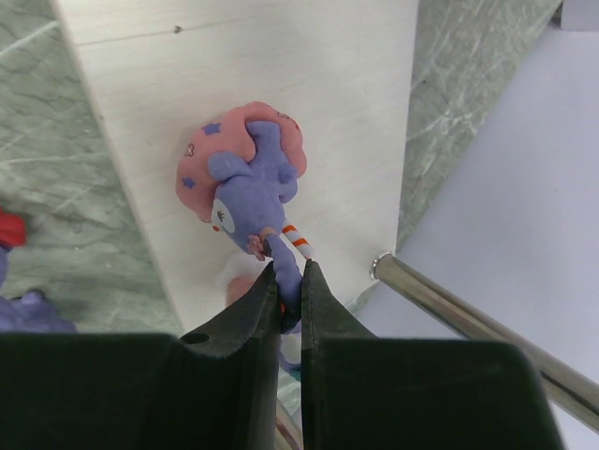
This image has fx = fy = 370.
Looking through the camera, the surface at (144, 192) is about 173 mm away.
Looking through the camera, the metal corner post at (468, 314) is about 276 mm away.
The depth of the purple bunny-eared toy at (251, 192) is 139 mm.
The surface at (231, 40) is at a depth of 168 mm.
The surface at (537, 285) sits 428 mm from the camera.
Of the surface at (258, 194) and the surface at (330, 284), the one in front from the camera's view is the surface at (258, 194).
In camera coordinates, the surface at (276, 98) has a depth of 196 mm.
